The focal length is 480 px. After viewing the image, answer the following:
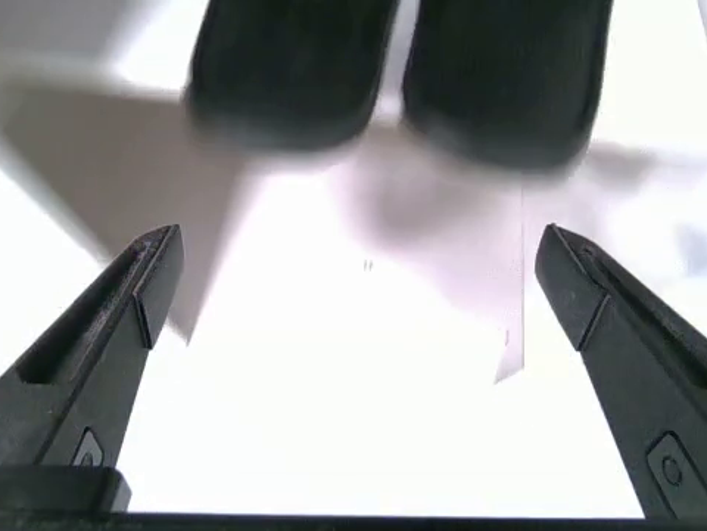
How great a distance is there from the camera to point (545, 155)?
140mm

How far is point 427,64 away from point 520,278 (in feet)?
0.72

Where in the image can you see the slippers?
(336, 71)

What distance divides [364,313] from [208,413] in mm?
122

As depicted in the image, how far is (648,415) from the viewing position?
0.282 ft

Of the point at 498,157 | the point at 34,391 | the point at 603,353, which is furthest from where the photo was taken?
the point at 498,157

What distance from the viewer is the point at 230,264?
346mm

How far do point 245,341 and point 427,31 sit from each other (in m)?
0.23

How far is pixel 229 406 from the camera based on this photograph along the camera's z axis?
0.31 m

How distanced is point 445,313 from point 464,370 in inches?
1.55

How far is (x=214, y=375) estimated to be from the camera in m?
0.32

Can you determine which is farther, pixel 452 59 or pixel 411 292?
pixel 411 292

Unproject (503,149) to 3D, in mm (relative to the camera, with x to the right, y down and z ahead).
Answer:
(43, -33, 140)

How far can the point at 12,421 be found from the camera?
0.06m

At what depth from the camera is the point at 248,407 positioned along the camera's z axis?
0.31 m

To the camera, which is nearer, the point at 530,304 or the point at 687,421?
the point at 687,421

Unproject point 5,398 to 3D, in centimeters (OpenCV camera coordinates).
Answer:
(-5.1, 2.0, 6.7)

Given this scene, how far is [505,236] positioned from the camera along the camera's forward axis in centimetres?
34.6
